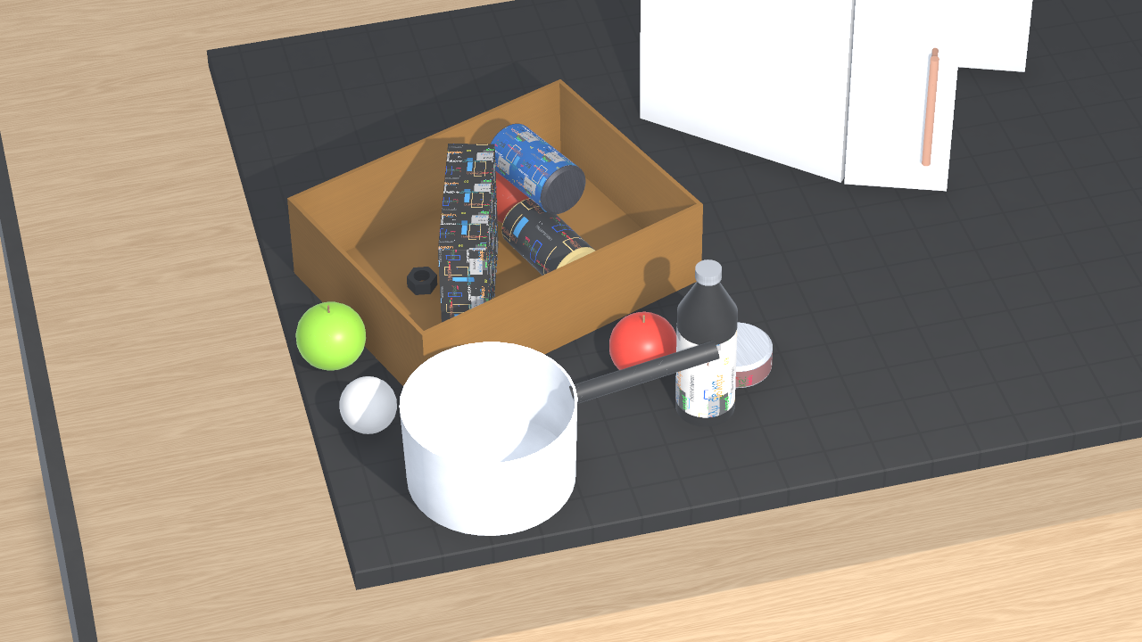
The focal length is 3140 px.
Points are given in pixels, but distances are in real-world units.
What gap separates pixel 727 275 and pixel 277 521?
102.8 centimetres

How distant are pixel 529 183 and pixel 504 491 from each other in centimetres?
46.2

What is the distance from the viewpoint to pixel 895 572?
4.505 meters

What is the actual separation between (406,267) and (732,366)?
47.8cm

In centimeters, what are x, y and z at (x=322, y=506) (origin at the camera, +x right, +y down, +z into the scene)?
(-36.5, 27.3, 461.4)

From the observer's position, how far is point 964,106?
4.094 meters

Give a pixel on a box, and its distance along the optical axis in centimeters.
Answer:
[467,229], 366.9 centimeters

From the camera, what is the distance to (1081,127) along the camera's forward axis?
4.058 m

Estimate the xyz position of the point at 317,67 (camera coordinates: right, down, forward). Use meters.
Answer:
(-0.337, -0.337, 4.171)

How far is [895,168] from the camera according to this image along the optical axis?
394.9 cm

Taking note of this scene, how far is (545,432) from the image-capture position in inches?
143.61

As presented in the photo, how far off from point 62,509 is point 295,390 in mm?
1417

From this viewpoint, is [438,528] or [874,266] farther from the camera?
[874,266]

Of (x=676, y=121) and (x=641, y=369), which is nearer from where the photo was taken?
(x=641, y=369)

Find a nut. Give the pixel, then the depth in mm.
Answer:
(421, 280), 3848 mm

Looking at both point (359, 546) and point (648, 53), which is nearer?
point (359, 546)

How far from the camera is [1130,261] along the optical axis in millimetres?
3864

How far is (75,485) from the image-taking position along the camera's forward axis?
15.263 ft

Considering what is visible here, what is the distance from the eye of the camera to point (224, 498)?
15.185 ft
